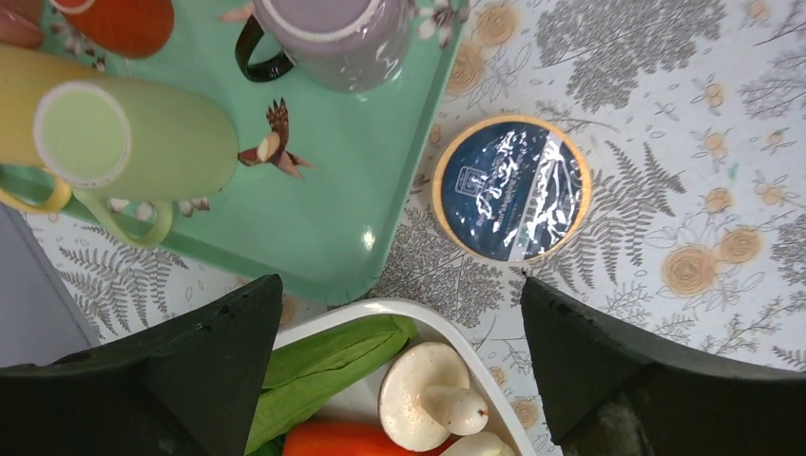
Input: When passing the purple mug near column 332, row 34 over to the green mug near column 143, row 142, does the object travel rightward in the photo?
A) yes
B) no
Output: B
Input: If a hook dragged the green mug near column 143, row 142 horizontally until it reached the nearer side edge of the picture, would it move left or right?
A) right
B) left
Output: B
